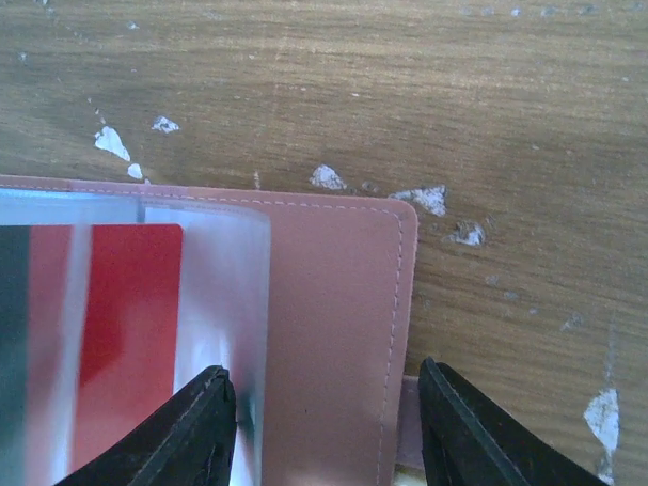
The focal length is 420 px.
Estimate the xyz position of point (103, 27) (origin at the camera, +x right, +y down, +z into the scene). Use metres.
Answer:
(-0.063, -0.062, 0.119)

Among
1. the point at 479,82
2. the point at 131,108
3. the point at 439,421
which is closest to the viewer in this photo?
the point at 439,421

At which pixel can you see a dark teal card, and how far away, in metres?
(3,340), 0.071 metres

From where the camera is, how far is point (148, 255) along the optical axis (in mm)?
100

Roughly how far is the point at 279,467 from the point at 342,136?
3.35 inches

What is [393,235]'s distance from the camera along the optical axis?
0.097 meters

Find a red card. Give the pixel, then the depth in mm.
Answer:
(131, 308), 96 mm

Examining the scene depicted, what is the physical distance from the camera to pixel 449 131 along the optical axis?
0.093m

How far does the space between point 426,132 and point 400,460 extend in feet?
0.253

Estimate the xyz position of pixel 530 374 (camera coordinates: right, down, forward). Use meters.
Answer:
(0.045, 0.029, 0.091)

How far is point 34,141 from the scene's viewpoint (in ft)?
0.425

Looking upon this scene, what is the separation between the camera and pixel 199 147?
0.368ft

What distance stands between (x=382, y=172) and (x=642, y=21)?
0.190ft

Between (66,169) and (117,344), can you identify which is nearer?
(117,344)

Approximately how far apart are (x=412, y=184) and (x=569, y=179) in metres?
0.032

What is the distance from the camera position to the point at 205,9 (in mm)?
109

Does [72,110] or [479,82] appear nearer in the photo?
[479,82]

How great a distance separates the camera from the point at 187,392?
0.251 feet

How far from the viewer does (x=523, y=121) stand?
0.088 m
